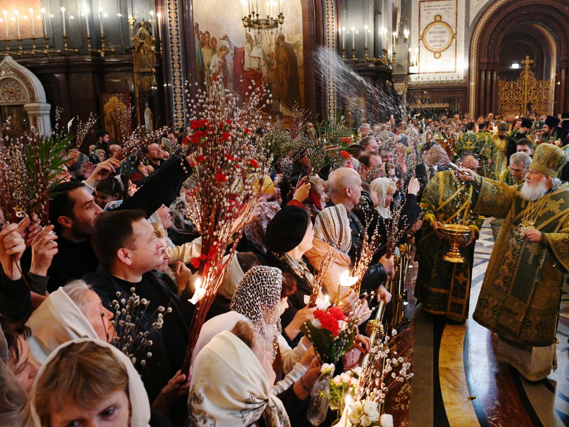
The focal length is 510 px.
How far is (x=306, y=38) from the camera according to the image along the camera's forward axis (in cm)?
1284

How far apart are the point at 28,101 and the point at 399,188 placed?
872 centimetres

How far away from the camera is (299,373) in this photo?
2195 mm

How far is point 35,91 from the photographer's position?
35.3ft

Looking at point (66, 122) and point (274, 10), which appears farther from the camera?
point (274, 10)

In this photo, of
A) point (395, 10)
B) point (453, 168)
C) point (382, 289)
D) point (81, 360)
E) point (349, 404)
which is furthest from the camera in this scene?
point (395, 10)

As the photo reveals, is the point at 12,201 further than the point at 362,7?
No

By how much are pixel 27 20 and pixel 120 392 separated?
12.4 metres

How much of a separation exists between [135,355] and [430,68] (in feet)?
74.3

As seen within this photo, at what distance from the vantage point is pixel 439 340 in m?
4.83

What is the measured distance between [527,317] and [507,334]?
23 centimetres

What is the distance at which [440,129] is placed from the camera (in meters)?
10.6

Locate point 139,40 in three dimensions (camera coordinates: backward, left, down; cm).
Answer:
(-1033, 293, -350)

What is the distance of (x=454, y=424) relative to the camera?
3.47 metres

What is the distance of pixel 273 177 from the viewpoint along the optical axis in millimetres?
5597

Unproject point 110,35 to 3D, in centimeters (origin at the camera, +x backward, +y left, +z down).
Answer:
(-1102, 375, -382)

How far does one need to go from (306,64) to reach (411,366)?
33.3 feet

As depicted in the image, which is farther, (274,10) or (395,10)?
(395,10)

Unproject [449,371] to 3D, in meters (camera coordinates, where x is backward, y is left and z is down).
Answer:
(-4.23, -1.38, 1.32)

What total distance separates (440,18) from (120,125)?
57.0 ft

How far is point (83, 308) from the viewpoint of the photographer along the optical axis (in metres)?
1.71

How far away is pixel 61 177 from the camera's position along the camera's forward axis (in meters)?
4.06

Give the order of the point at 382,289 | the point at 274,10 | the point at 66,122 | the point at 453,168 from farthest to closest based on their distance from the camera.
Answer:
the point at 274,10 > the point at 66,122 > the point at 453,168 > the point at 382,289
